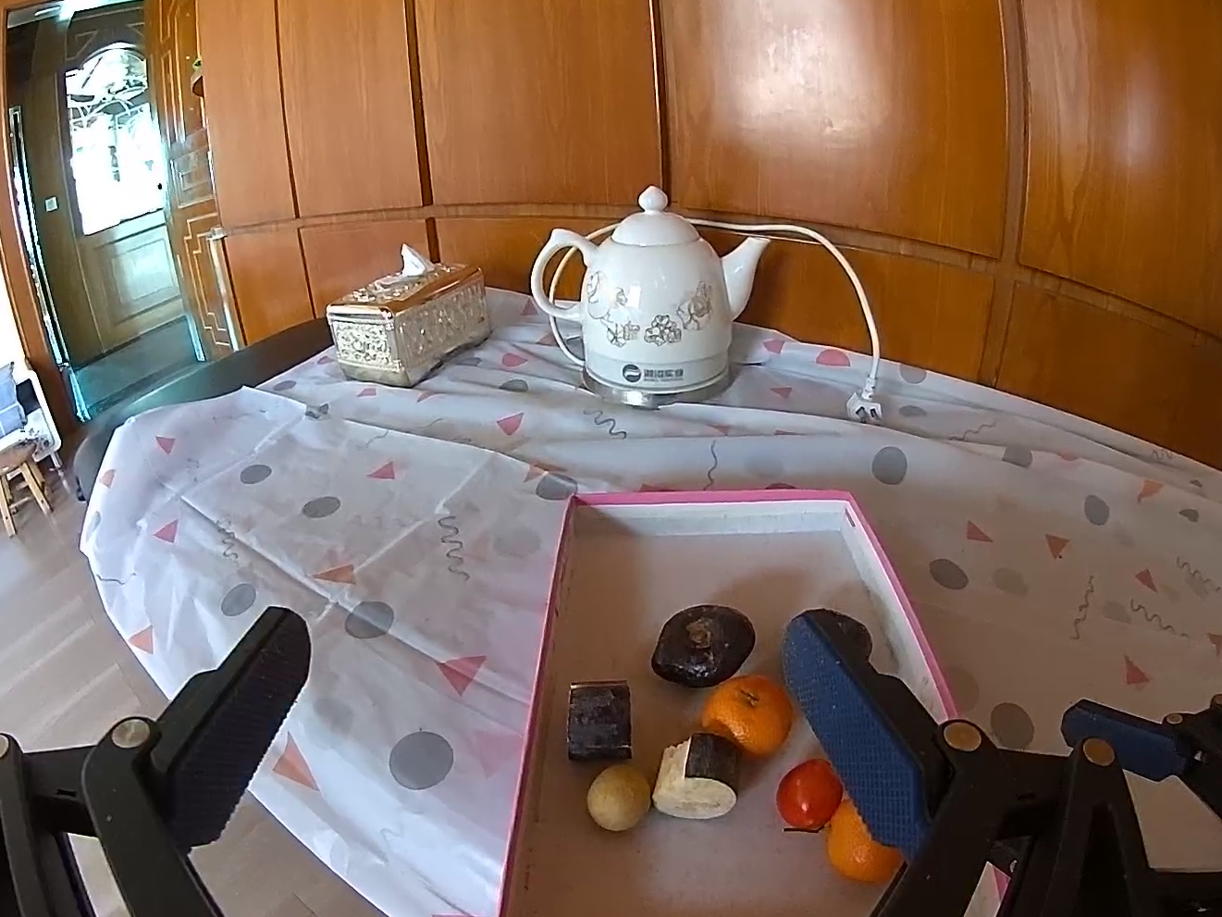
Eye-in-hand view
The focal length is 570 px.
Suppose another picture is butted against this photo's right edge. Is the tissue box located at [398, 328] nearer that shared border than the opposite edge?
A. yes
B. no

B

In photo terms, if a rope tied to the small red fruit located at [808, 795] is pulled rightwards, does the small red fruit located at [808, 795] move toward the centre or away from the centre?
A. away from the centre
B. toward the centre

A

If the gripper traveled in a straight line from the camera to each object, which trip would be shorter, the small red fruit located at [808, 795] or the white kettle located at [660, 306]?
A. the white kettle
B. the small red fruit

B

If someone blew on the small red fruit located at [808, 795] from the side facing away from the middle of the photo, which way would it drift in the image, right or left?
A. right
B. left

B

